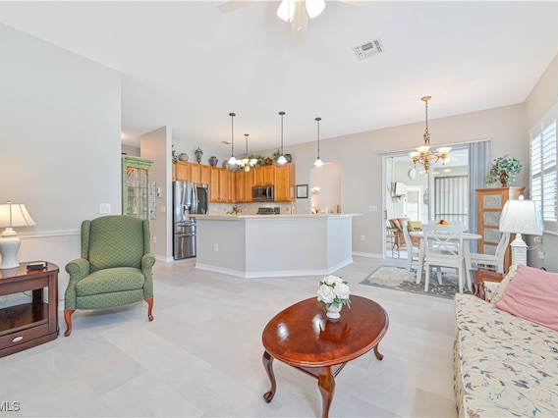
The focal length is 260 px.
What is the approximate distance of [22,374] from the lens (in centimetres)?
169

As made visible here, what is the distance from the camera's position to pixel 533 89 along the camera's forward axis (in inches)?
154

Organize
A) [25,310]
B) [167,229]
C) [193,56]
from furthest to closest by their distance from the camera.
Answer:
[167,229], [193,56], [25,310]

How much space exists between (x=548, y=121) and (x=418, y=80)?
152 centimetres

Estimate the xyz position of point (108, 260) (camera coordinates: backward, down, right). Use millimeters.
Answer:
(-2745, 572, -1899)

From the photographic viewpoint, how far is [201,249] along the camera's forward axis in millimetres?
4811

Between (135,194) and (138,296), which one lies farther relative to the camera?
(135,194)

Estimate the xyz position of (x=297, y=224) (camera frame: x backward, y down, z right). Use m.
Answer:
(-4.37, 0.26, 0.29)

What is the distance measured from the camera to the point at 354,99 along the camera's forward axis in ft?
13.7

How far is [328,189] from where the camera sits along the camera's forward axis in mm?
8305

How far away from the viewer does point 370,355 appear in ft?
6.60

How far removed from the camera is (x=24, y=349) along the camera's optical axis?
196 cm

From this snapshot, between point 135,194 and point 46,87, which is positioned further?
point 135,194

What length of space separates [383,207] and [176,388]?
533 cm

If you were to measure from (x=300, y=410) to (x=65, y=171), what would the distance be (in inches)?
127

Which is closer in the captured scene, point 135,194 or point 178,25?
point 178,25

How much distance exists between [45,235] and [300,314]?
2796 mm

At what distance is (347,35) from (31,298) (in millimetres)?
4186

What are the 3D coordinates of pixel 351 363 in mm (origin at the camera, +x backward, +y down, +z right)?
(-1917, 1139, 525)

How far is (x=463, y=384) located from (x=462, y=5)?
9.36 feet

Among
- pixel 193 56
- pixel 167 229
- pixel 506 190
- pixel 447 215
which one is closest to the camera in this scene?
pixel 193 56

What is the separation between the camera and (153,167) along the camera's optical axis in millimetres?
5554

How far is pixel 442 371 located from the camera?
186 cm
